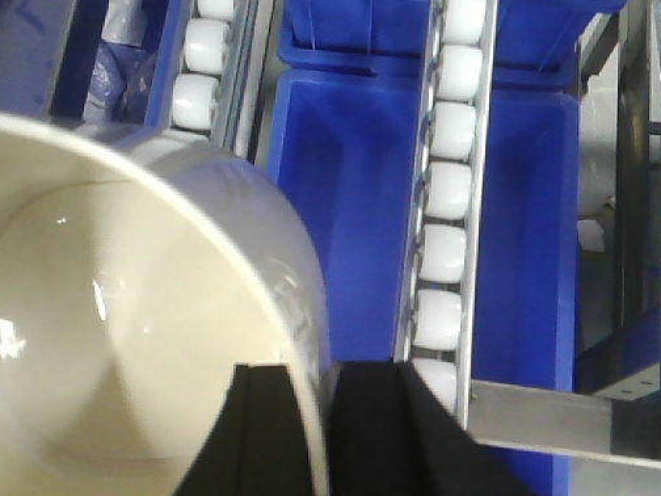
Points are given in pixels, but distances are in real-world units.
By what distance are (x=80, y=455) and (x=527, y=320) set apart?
687 mm

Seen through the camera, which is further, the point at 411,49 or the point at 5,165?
the point at 411,49

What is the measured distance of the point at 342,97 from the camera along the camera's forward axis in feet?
2.672

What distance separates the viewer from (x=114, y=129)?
107 millimetres

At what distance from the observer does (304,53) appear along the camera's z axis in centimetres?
78.3

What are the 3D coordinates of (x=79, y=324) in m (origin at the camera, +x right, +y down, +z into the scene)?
(-0.066, 0.020, 0.172)

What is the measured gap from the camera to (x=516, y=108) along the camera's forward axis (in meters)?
0.775

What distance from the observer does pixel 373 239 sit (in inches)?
34.88

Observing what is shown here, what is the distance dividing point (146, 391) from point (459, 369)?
0.194 m

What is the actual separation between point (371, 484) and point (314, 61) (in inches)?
29.31

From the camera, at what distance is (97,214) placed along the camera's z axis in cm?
16.5

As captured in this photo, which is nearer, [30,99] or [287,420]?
[287,420]

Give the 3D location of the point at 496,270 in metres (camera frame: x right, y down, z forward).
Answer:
(0.212, 0.029, 0.841)

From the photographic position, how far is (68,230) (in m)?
0.166

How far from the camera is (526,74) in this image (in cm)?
76.6

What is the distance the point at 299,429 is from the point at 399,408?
1.6 cm

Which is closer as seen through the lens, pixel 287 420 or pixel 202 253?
pixel 287 420

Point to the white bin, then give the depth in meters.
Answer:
[99,333], 0.173 meters
